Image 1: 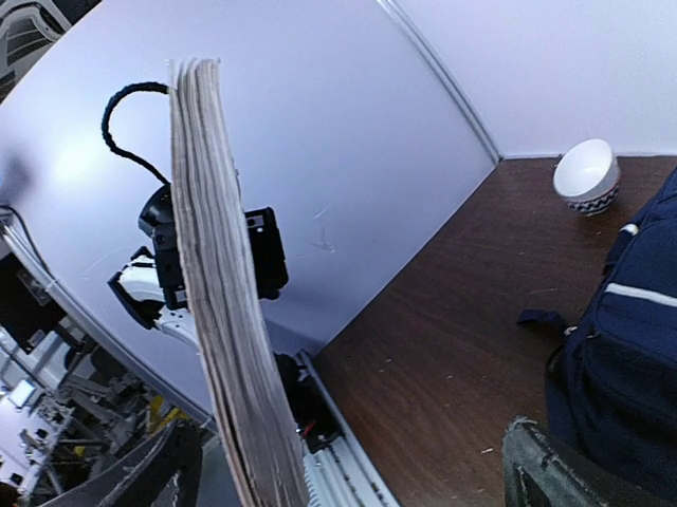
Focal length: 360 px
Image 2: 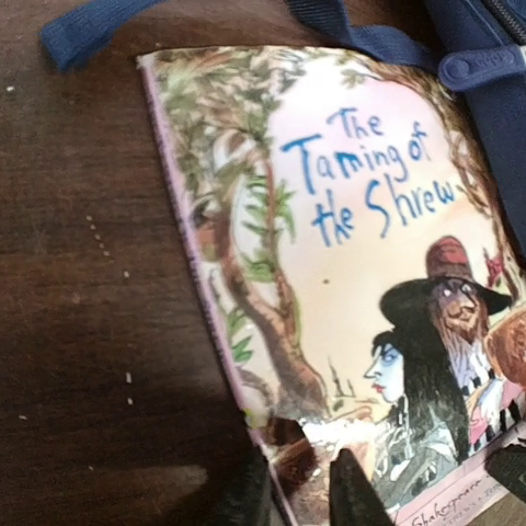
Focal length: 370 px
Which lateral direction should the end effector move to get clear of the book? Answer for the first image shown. right
